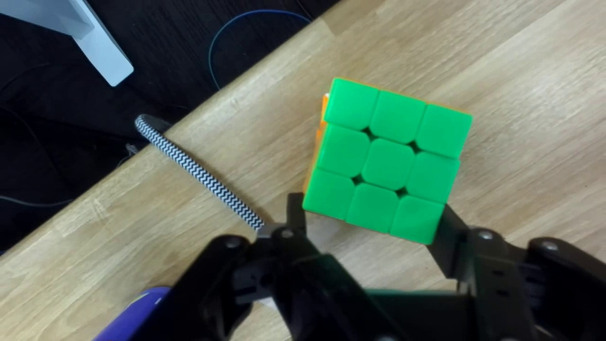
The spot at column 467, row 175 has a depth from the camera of 20 cm.
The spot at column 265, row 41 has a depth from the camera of 90 cm.
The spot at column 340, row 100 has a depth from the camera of 14 cm.
